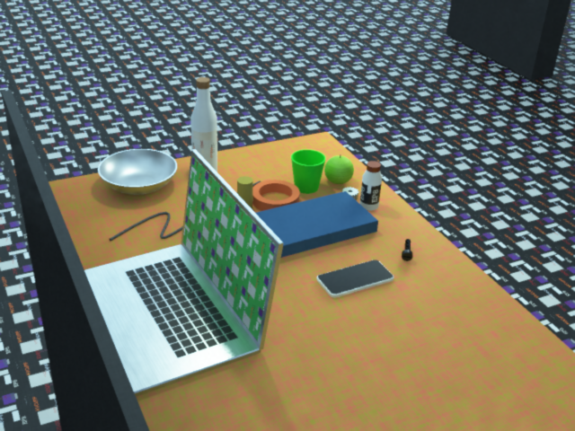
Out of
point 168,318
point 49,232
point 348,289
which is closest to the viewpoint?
point 49,232

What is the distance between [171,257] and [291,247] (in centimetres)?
24.0

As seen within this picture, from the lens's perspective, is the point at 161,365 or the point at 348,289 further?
the point at 348,289

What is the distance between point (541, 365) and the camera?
1.28 metres

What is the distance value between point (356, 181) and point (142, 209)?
506 millimetres

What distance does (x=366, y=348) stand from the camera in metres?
1.30

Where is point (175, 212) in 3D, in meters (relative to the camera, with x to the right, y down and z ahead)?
(-0.244, -0.007, 1.644)

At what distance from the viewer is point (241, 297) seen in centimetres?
131.0

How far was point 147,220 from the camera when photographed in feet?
5.28

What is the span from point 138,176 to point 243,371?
2.237 ft

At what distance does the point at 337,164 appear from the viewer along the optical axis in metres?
1.74

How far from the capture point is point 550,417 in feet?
3.89

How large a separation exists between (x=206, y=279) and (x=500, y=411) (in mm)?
578

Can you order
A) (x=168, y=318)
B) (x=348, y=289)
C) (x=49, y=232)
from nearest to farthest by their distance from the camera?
(x=49, y=232) → (x=168, y=318) → (x=348, y=289)

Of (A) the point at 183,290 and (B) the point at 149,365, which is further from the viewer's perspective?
(A) the point at 183,290

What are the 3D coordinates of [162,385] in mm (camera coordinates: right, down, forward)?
(-200, 272, 1201)

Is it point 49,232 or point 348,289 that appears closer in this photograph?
point 49,232

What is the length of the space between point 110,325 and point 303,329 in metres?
0.34

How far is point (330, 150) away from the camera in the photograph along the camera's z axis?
6.295 feet

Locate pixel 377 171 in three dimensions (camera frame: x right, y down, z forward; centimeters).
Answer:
(19.7, -9.7, 163.9)

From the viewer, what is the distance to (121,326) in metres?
1.31

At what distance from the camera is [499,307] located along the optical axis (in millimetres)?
1412

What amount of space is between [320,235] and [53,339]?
651mm
